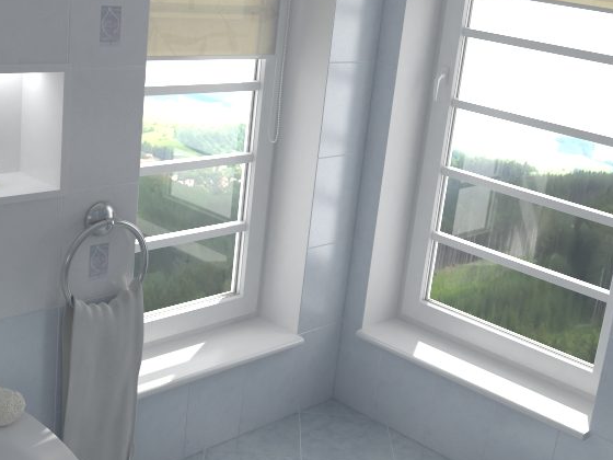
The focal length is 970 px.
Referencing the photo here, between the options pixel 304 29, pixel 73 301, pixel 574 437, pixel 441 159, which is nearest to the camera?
pixel 73 301

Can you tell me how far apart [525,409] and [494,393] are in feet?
0.42

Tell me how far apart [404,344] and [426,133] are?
791mm

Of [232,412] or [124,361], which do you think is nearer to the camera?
[124,361]

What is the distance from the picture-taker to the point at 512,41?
10.8ft

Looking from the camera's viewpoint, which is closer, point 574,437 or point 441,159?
point 574,437

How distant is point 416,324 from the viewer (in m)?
3.78

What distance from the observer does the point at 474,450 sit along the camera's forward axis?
3.40 m

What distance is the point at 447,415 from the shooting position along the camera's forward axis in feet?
11.4

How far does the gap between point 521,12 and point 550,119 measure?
377mm

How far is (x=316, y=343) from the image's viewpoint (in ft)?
12.0

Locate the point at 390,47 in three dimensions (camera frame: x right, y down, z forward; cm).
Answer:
(30, -64, 340)

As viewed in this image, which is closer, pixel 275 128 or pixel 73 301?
pixel 73 301

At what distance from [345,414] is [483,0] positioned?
1620 millimetres

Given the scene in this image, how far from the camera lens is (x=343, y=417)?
3699 millimetres

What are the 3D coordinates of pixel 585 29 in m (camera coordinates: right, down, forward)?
(0.90, -0.65, 3.11)

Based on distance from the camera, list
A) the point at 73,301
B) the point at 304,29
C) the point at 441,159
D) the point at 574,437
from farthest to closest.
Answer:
the point at 441,159
the point at 304,29
the point at 574,437
the point at 73,301

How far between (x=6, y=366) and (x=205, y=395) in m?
0.80

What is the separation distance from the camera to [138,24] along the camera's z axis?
2674mm

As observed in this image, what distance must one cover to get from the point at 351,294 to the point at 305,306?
0.23 m

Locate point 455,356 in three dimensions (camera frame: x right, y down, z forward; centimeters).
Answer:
(55, 46, 353)

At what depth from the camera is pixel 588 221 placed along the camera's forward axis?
10.5 ft

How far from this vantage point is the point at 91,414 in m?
2.87
